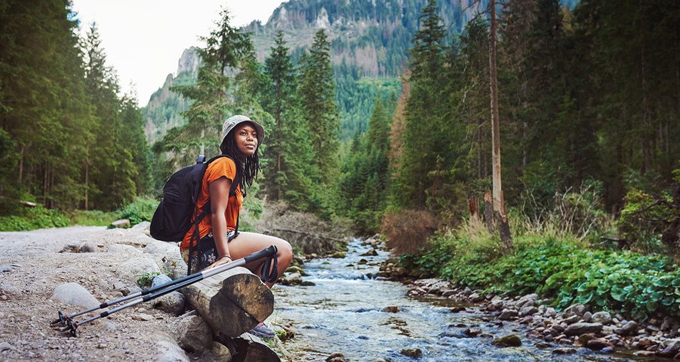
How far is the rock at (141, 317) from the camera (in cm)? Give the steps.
Edges: (132, 316), (153, 317)
Physical span ≈ 17.6 cm
Span in the image = √((153 − 132)² + (317 − 316)²) = 21 px
Focal length ≈ 460 px
Distance = focal length × physical span ÷ span in the image = 460 × 17.6 ÷ 21 = 385.5 cm
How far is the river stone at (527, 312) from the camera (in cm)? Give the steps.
Edges: (519, 313), (538, 308)
Physical span ≈ 34.7 cm
Span in the image = √((538 − 519)² + (313 − 308)²) = 20 px
Distance = focal length × physical span ÷ span in the image = 460 × 34.7 ÷ 20 = 798.1 cm
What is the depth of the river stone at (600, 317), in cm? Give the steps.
Edges: (591, 315), (611, 319)
Physical span ≈ 29.9 cm
Span in the image = √((611 − 591)² + (319 − 315)²) = 20 px
Distance = focal length × physical span ÷ span in the image = 460 × 29.9 ÷ 20 = 687.7 cm
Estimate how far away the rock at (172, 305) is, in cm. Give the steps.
Edges: (153, 304), (186, 304)
Physical span ≈ 28.7 cm
Span in the image = 186 − 153 = 33 px
Distance = focal length × physical span ÷ span in the image = 460 × 28.7 ÷ 33 = 400.1 cm
